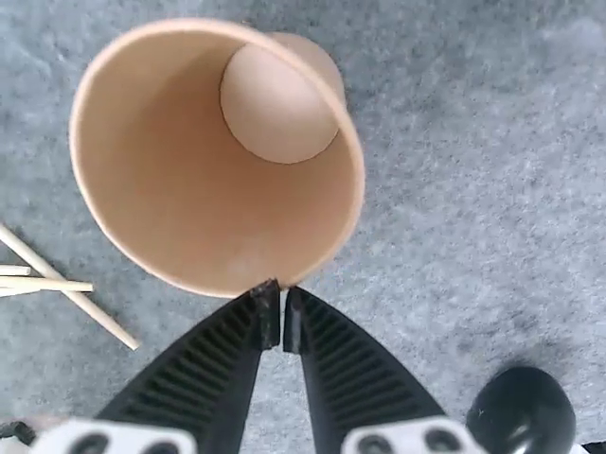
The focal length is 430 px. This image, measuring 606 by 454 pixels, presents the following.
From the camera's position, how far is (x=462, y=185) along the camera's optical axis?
0.200m

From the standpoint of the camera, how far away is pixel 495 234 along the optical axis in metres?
0.210

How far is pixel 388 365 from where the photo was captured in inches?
3.73

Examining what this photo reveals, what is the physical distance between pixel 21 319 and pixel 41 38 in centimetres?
14.5

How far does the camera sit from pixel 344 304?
22.5cm

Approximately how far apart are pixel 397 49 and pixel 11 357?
0.843ft

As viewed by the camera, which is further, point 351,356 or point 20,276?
point 20,276

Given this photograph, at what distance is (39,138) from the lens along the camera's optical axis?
0.627ft

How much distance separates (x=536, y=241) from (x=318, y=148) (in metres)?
0.118

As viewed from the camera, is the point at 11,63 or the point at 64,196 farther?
the point at 64,196

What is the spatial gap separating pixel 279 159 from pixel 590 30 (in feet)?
0.454

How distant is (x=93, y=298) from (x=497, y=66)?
222mm

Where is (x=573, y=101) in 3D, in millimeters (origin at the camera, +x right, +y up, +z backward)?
(112, 54, -184)

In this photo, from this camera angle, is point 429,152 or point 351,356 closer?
point 351,356

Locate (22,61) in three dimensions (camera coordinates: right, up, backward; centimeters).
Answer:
(-12.1, 7.0, -17.8)

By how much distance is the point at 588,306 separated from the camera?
0.227m

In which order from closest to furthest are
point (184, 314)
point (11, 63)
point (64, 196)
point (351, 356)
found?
1. point (351, 356)
2. point (11, 63)
3. point (64, 196)
4. point (184, 314)

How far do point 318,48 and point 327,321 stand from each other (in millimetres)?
117

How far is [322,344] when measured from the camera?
0.103 meters

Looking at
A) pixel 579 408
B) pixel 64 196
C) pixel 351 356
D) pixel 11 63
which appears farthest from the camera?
pixel 579 408

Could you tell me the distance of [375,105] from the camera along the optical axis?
0.185m

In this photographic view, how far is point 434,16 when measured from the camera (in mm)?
171

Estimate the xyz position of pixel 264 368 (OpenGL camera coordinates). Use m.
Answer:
(-0.027, -0.080, -0.242)
